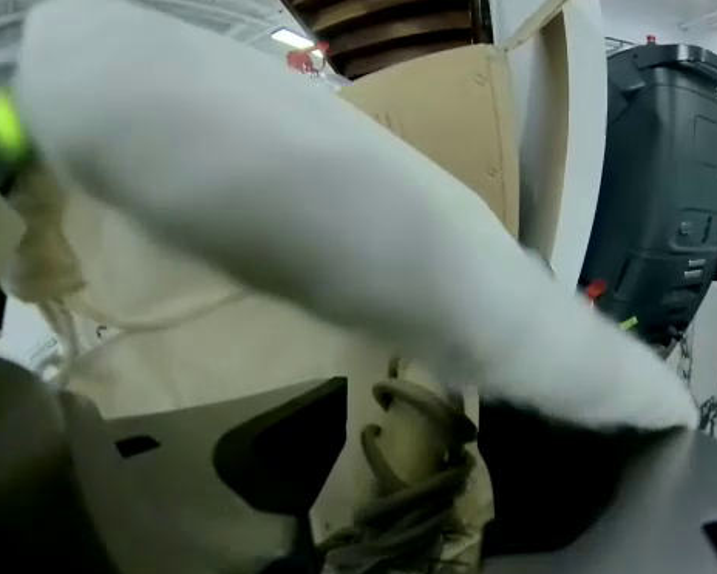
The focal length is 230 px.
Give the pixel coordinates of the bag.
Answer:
[187,343]

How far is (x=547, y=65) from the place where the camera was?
0.31 meters

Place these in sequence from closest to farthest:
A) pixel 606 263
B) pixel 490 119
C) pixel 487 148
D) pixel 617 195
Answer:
pixel 490 119, pixel 487 148, pixel 617 195, pixel 606 263

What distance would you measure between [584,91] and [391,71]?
1.420ft

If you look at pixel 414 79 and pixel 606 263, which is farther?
pixel 606 263

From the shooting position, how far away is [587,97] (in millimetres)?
240

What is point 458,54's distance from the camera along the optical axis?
7.27 inches

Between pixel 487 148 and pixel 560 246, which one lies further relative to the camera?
pixel 560 246

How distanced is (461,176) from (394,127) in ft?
0.40

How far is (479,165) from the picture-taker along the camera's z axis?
0.27 metres

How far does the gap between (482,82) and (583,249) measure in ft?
1.72

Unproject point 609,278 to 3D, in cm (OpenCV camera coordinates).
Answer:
(76.7, -0.8, 46.6)

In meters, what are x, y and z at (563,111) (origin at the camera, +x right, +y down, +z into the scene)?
(0.443, -0.397, 0.308)

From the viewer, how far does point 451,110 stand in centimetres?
23.5

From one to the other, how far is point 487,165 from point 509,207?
2.98 inches

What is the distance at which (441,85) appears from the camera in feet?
0.72

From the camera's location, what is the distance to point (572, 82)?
0.791ft

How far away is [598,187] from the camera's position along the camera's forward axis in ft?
1.07
